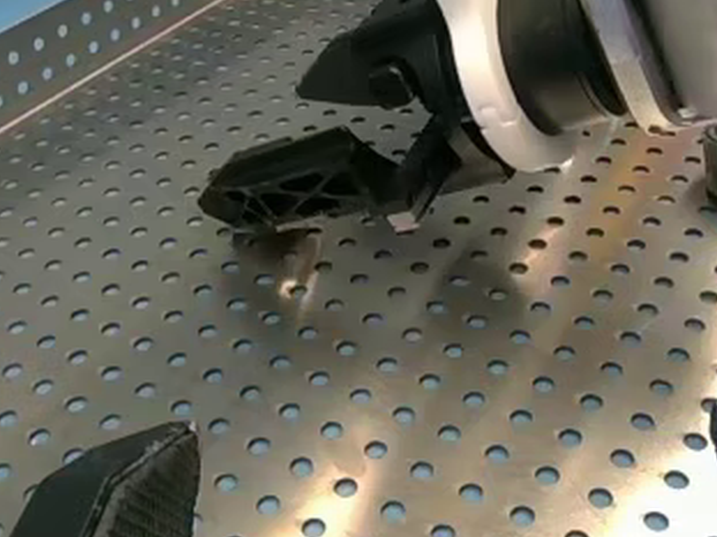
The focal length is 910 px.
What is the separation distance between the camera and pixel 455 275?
0.317 metres

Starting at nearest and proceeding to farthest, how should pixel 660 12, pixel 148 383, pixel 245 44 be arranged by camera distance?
pixel 660 12
pixel 148 383
pixel 245 44

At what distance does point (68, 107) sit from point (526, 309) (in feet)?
0.830

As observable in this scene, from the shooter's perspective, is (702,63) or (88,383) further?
(88,383)

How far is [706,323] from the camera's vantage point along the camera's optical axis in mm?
290

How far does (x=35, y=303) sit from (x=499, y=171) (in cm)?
17.1

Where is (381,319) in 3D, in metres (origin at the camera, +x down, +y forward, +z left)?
(0.018, 0.303, -0.008)

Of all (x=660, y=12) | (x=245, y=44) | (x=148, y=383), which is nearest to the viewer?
(x=660, y=12)

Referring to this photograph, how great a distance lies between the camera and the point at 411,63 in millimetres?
280

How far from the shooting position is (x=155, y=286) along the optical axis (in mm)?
326

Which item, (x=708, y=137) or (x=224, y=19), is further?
(x=224, y=19)

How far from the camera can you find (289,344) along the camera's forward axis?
0.297 metres

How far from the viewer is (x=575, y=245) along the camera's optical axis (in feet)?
1.061

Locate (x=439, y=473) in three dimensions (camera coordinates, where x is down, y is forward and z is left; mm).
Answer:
(57, 249, -22)

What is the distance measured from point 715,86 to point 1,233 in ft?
0.877

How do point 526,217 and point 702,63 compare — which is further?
point 526,217

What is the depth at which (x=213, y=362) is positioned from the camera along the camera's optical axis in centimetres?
29.4

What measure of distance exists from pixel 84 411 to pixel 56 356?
0.094 feet

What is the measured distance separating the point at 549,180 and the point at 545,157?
2.79 inches

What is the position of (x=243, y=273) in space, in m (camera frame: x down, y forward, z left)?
(0.002, 0.329, 0.041)

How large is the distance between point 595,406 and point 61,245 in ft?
0.685

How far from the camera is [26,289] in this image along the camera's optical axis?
336 mm

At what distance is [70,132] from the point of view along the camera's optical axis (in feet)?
1.367
